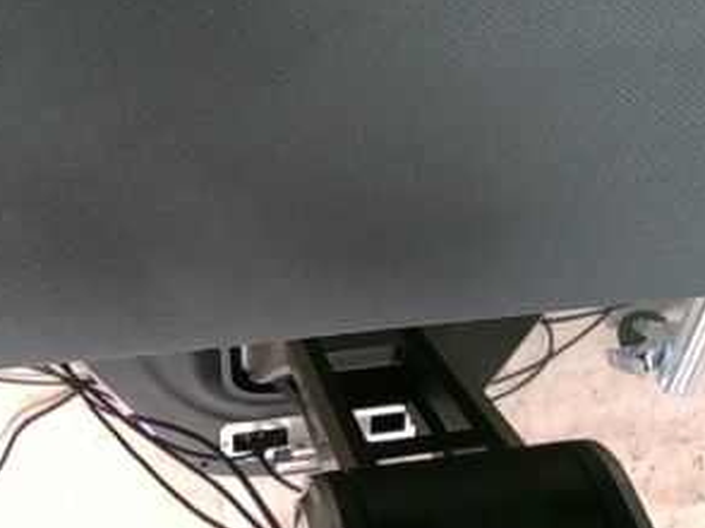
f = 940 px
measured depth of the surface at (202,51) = 5.9in
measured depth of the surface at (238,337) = 7.3in
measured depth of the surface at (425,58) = 6.4in
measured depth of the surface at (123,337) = 7.0in
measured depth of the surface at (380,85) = 6.4in
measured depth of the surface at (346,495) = 19.3in
